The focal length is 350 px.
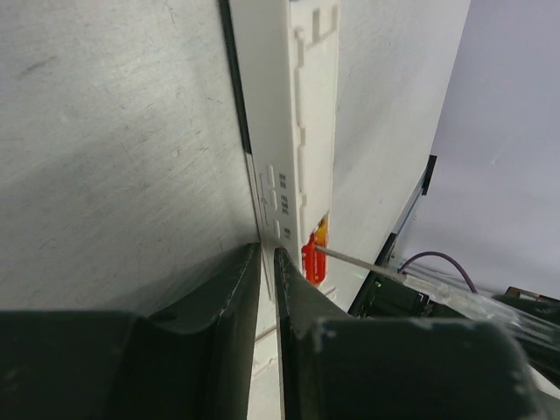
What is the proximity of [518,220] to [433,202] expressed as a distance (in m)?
0.148

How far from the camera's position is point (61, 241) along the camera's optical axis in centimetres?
7.5

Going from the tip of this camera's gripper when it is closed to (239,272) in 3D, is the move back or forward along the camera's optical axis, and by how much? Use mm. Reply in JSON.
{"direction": "back", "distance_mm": 40}

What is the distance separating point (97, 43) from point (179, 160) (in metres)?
0.036

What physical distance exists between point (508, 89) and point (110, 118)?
23.31 inches

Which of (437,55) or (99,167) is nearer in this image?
(99,167)

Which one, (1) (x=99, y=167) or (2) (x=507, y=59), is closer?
(1) (x=99, y=167)

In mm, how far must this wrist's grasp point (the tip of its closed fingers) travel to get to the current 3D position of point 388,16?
159

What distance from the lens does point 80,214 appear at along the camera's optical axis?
76mm

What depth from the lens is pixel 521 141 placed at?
0.536 meters

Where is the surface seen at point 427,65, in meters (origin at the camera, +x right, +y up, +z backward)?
(0.149, 0.148, -0.340)

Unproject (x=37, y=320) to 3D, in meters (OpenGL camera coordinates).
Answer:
(-0.024, -0.011, -0.034)

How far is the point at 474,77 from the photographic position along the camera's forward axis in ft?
1.692

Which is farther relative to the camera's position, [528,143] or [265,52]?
[528,143]

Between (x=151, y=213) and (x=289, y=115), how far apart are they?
4.9cm

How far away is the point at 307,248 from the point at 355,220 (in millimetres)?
158

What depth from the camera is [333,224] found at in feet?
0.807

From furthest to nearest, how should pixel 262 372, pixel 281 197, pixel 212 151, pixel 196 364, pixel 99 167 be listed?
1. pixel 262 372
2. pixel 281 197
3. pixel 212 151
4. pixel 99 167
5. pixel 196 364

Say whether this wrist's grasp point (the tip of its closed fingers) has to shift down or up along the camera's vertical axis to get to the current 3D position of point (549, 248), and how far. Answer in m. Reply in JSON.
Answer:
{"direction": "down", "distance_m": 0.045}

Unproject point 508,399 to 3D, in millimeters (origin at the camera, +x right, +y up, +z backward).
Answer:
(20, -16, -29)

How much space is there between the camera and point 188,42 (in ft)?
0.282

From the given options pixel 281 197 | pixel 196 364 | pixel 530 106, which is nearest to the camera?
pixel 196 364

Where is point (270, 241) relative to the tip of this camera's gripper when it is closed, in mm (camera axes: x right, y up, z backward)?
(2, 5, -2)

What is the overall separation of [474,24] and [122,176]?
1.845ft

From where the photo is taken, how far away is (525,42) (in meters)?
0.457

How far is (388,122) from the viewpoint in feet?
0.926

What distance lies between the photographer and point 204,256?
0.123m
